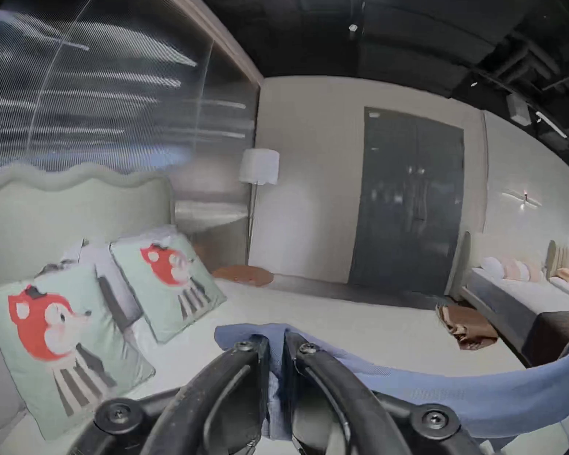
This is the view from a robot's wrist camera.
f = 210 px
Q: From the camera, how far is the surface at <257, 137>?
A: ~262.4 cm
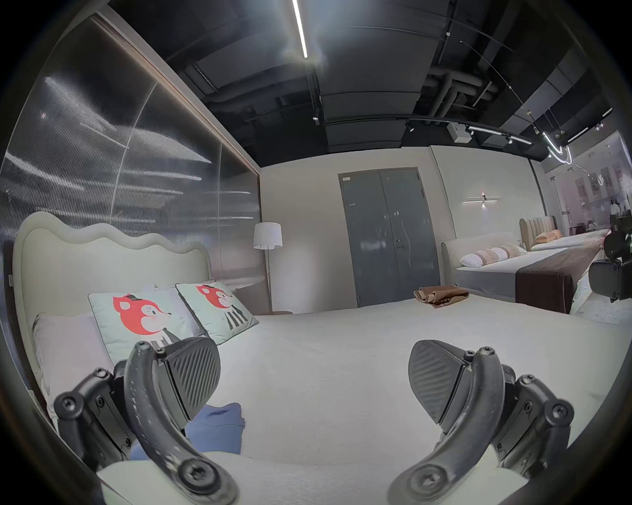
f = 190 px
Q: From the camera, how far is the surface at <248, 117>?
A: ~282.4 cm
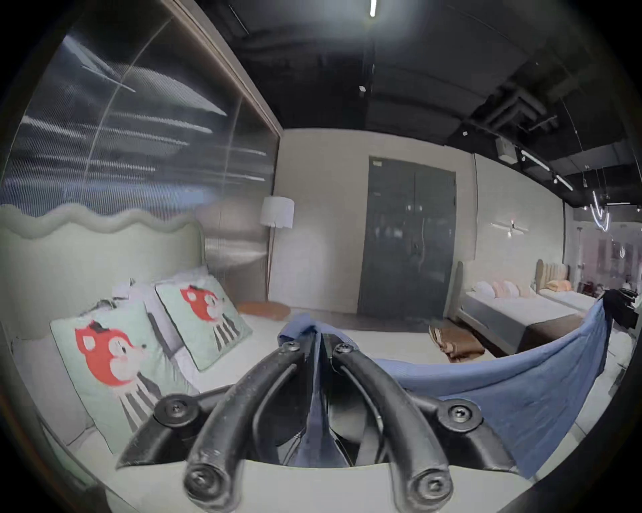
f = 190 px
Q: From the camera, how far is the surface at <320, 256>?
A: ~267.7 cm
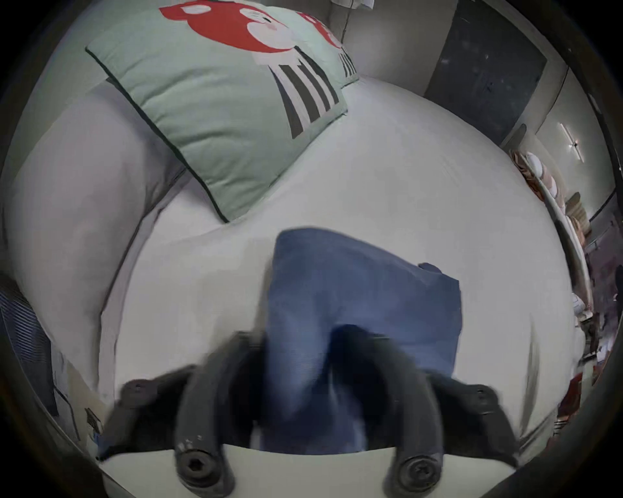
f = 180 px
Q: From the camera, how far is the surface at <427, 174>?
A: ~30.0 cm
